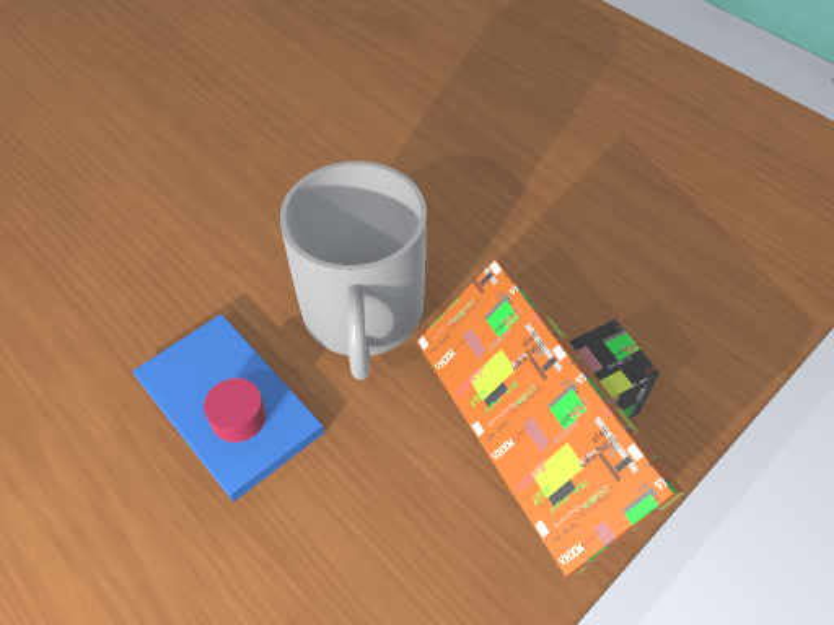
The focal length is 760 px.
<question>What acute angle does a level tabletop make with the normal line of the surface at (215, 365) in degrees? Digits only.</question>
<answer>90</answer>
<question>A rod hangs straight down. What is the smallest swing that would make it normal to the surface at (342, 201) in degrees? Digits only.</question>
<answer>90</answer>
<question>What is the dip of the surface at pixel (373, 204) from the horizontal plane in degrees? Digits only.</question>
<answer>90</answer>
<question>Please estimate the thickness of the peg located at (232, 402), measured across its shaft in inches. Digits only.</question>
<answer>1.3</answer>
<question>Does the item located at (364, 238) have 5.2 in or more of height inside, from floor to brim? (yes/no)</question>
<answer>No.</answer>
